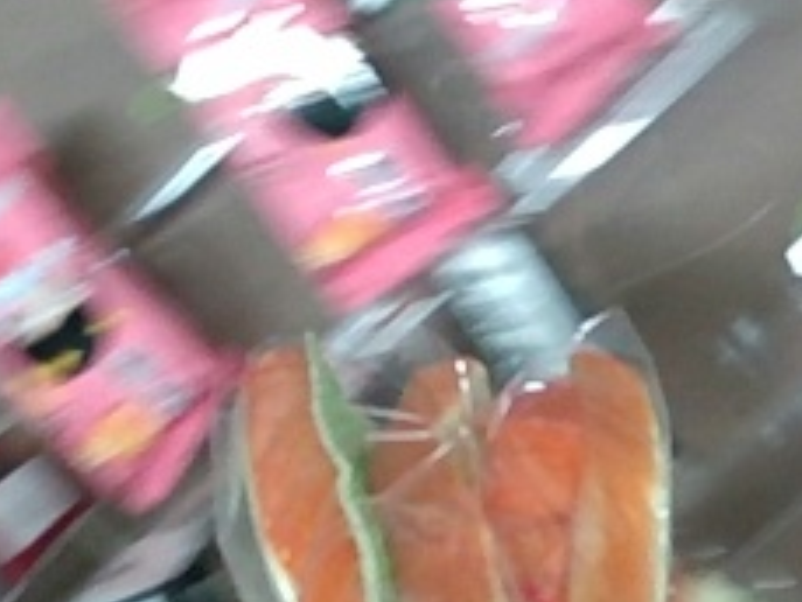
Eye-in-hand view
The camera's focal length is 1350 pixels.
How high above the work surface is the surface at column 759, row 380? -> About 0.0 centimetres.
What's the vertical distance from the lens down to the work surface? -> About 47.8 centimetres.
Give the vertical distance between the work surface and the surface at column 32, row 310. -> About 6.7 centimetres.
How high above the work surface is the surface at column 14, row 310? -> About 6.7 centimetres.
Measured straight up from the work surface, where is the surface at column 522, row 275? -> About 14.6 centimetres.
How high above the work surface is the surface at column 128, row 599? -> About 14.4 centimetres.
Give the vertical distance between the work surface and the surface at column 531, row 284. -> About 14.6 centimetres.
